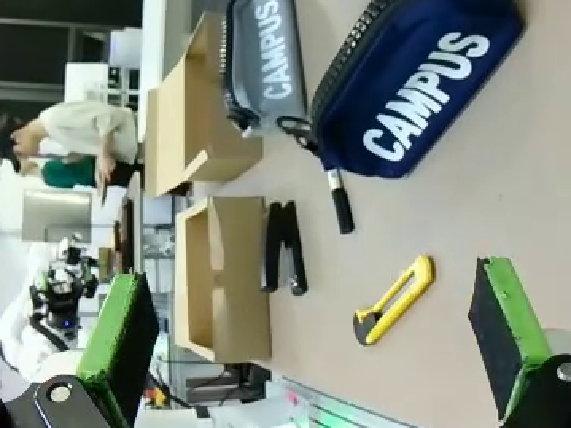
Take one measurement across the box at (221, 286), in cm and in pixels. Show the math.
Actual span ~ 23.7 cm
Edges: (221, 198), (221, 361)
Apparent span = 361 - 198 = 163 px
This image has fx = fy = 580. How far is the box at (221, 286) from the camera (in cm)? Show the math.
Depth = focal length * actual span / apparent span = 580 * 23.7 / 163 = 84.3 cm
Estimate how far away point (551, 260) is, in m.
0.328
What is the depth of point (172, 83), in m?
1.114
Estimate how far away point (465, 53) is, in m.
0.376
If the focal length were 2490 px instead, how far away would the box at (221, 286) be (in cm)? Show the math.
Depth = focal length * actual span / apparent span = 2490 * 23.7 / 163 = 362.0 cm
